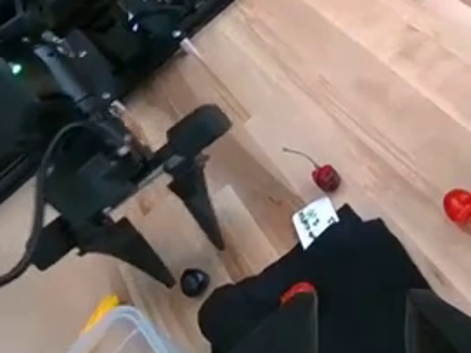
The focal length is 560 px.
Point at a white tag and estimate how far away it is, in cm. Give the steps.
Position in the image: (317, 217)
Edge pixels: (296, 234), (335, 208)
Size in the image = sqrt((335 - 296)^2 + (234 - 208)^2) = 47 px
True size ≈ 3.8 cm
Distance = focal length * true size / size in the image = 560 * 3.8 / 47 = 45.3 cm
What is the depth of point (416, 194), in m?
0.434
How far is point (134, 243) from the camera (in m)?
0.443
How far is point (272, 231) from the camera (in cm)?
47.6
